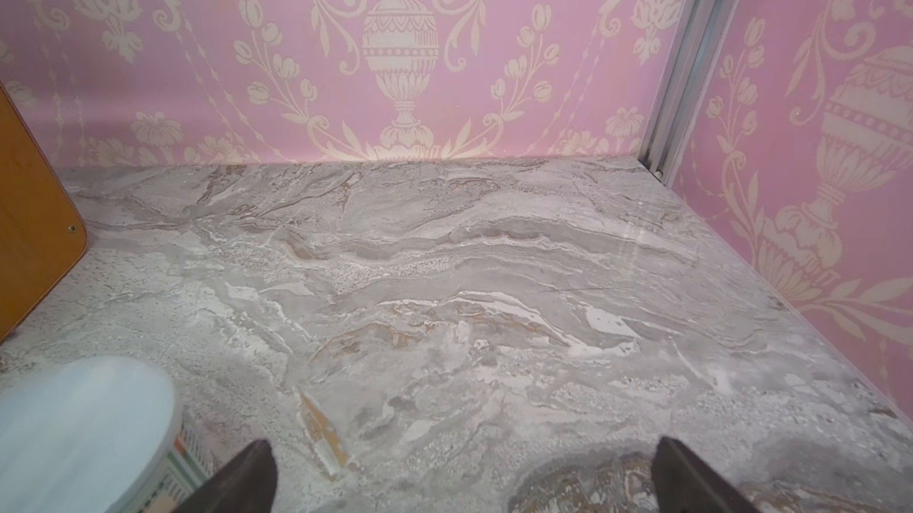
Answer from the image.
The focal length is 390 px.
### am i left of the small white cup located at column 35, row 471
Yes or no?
No.

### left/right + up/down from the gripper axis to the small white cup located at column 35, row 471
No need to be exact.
You'd move 13 cm to the left and 2 cm down.

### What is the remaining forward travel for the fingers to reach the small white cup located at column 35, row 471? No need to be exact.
1 cm from the fingertips.

